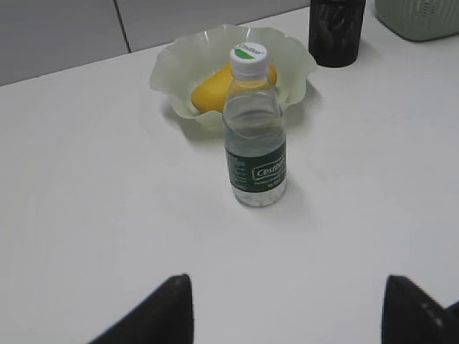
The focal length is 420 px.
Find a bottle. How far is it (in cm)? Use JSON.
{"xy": [252, 114], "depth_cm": 37.3}
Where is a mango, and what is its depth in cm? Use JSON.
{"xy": [210, 94], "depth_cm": 52.6}
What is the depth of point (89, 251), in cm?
42.2
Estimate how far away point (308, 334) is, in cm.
36.1
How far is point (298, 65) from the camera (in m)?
0.571
